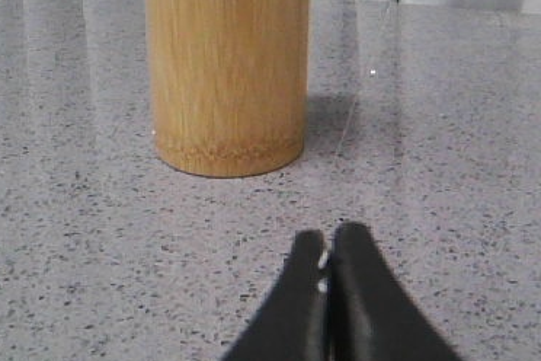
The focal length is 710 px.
<question>The holder located at (226, 29): how far in front of the fingers, along the direction the hand points?</question>
<answer>Approximately 0.207 metres.</answer>
<question>does the gripper's pointing line pass within 0.03 metres of the holder located at (226, 29)
Reply YES or NO.</question>
<answer>NO.</answer>
